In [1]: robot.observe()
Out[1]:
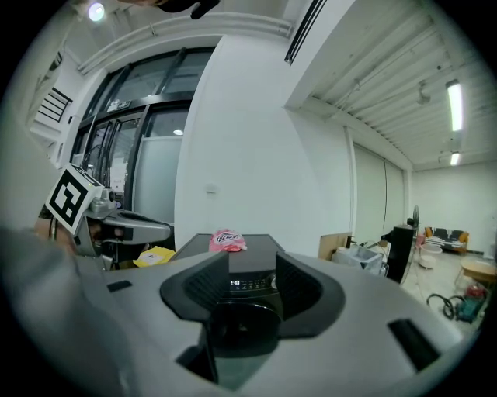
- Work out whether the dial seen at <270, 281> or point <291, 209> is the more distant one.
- point <291, 209>
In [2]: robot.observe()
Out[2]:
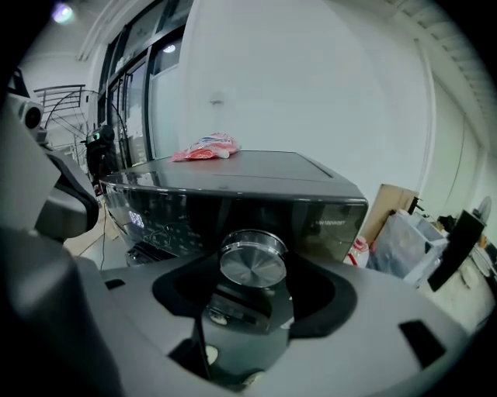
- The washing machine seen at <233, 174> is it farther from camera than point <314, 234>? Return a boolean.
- true
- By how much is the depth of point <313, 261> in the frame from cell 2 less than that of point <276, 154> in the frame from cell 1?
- 1.21 m
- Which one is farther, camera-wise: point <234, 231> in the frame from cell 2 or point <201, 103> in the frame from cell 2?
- point <201, 103> in the frame from cell 2
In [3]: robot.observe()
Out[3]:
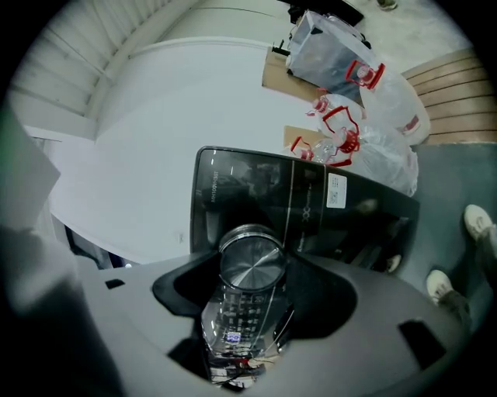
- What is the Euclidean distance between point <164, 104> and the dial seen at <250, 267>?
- 1.23 m
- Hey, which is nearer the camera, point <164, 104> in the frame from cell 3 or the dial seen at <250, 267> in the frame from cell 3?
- the dial seen at <250, 267> in the frame from cell 3
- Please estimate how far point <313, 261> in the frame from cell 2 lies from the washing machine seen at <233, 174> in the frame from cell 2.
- 0.11 m
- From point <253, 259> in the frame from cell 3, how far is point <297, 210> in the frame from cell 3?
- 0.06 m
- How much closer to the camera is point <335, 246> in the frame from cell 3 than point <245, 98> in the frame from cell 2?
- 0.53 m
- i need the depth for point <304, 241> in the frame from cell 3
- 0.11 m
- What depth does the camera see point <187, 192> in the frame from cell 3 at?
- 0.81 m
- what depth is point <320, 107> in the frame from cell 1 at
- 1.29 m
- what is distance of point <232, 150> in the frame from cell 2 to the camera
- 0.33 m
